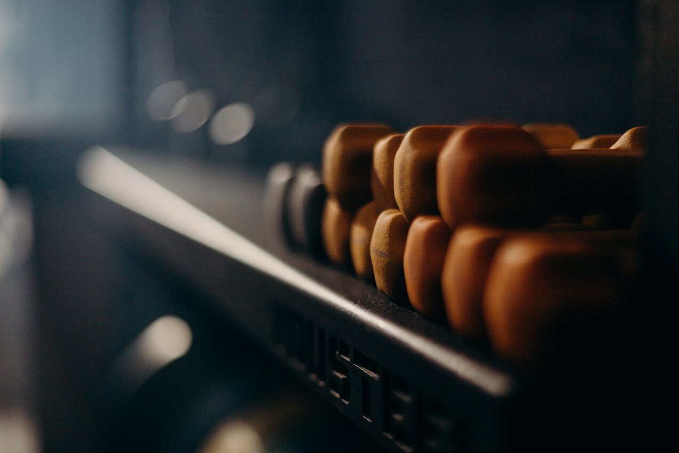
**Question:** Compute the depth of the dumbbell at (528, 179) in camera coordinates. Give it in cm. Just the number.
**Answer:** 61.0

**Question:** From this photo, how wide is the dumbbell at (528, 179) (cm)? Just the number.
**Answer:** 6.4

